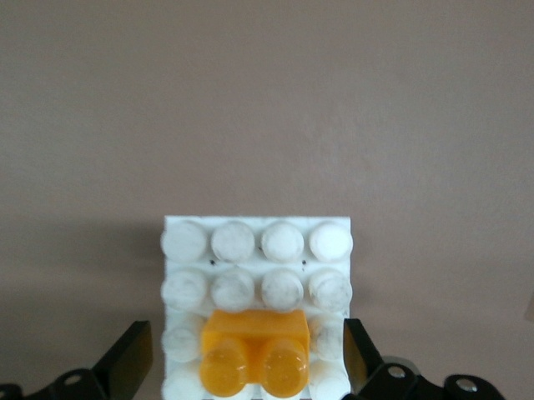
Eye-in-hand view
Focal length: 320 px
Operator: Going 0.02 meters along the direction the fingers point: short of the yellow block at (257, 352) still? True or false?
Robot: False.
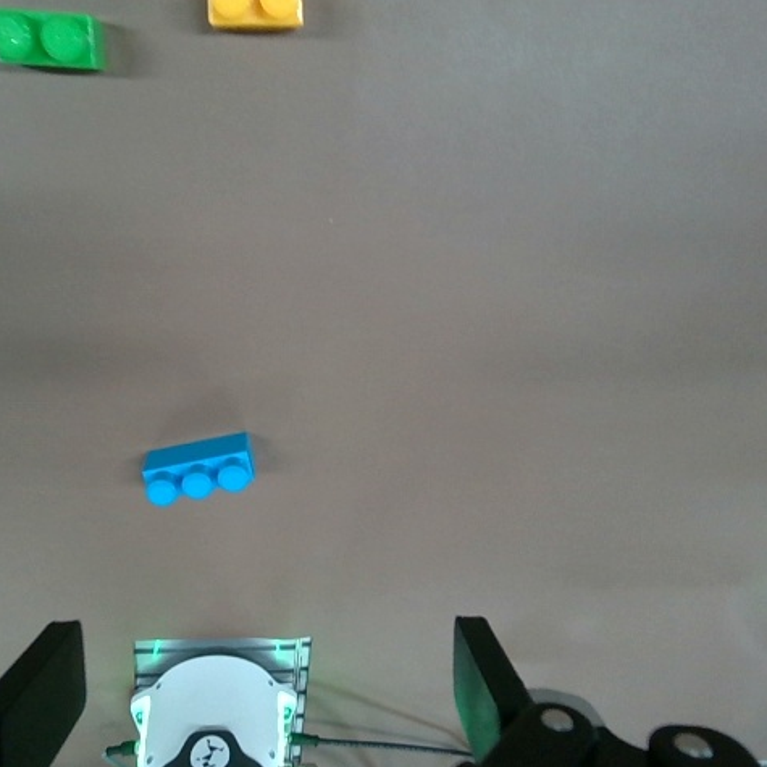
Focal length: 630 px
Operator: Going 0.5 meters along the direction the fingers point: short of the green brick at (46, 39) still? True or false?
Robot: False.
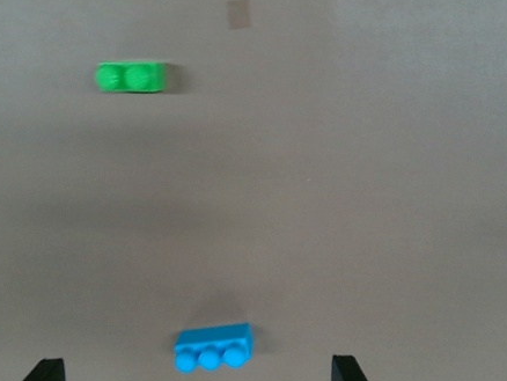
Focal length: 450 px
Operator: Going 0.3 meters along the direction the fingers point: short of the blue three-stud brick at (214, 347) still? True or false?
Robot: True.
